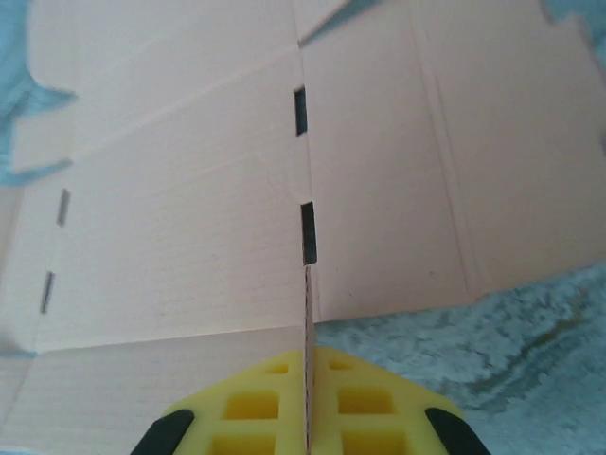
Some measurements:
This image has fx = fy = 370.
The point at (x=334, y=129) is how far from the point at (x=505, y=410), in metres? approximately 0.101 metres
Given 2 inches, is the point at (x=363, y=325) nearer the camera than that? no
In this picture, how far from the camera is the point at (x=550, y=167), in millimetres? approximately 98 millimetres
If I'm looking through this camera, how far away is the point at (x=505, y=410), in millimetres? approximately 99 millimetres
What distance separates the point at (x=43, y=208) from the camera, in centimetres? approximately 22.8 centimetres
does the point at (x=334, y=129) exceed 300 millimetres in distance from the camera no
